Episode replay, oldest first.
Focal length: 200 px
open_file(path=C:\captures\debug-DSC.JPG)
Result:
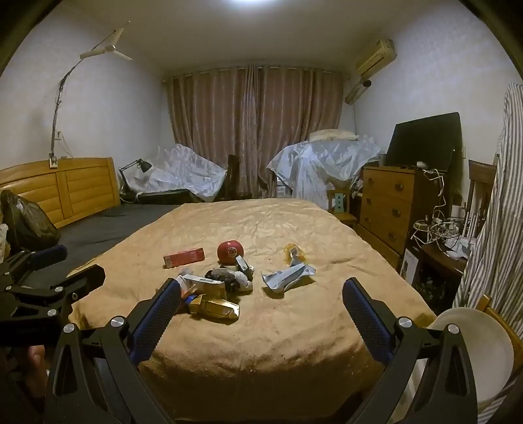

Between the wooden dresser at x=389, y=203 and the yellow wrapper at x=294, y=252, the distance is 1170 millimetres.
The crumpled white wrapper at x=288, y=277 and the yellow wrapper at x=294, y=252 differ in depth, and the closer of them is the crumpled white wrapper.
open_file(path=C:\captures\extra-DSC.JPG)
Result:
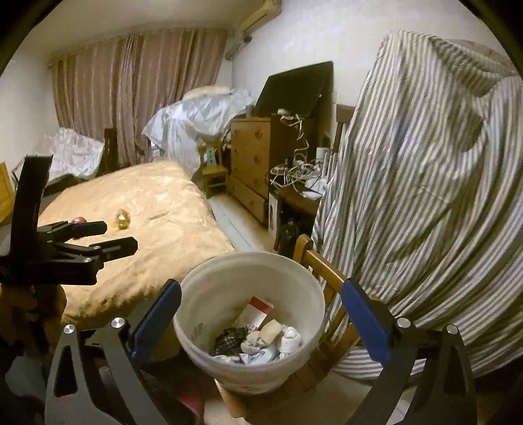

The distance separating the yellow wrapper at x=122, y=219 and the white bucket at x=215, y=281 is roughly 404 millimetres.
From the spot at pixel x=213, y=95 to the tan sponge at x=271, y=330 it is 2554 millimetres.
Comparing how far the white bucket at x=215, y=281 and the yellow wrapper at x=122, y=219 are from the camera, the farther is the yellow wrapper.
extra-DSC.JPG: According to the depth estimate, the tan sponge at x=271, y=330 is 351 millimetres from the camera.
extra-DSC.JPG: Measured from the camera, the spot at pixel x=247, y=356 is 337 millimetres away.
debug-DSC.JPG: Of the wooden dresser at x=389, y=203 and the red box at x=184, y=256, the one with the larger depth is the wooden dresser.
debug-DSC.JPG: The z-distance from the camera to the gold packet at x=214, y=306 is 357 millimetres.
